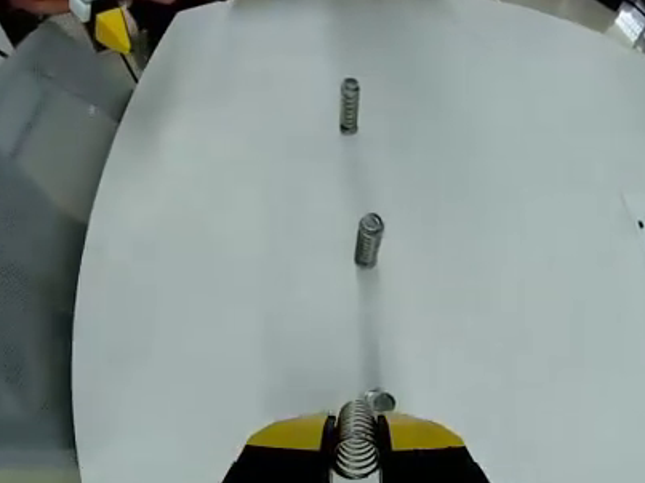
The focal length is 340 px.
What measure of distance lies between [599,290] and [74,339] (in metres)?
0.472

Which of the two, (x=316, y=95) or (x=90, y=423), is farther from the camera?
(x=316, y=95)

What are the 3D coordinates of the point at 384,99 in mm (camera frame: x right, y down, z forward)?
(61, -147, 323)

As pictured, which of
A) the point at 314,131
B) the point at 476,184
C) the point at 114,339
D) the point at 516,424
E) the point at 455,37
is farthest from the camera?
the point at 455,37

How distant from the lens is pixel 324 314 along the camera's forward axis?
0.767ft

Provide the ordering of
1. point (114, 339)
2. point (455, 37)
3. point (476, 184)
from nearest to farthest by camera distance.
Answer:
point (114, 339), point (476, 184), point (455, 37)

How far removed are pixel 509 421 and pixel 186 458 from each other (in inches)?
9.31

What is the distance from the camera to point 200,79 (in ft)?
1.168

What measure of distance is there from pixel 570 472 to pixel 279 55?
51.8cm

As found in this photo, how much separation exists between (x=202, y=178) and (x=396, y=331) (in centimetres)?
21.0

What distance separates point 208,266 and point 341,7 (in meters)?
0.426

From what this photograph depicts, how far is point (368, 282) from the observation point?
242 mm

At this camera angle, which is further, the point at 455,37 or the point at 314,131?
the point at 455,37

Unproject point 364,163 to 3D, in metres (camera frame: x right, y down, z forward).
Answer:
(0.035, -0.068, 0.287)

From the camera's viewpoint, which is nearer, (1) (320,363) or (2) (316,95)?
(1) (320,363)

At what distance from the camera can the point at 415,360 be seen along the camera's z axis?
216 millimetres

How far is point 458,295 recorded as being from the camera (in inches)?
9.24

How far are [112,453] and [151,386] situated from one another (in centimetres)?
7.3

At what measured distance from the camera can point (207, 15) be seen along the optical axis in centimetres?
44.0

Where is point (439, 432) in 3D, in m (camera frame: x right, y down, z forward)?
(0.034, 0.056, 0.083)

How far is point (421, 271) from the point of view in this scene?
24.4cm

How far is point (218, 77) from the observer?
35.4 cm

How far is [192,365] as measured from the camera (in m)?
0.221
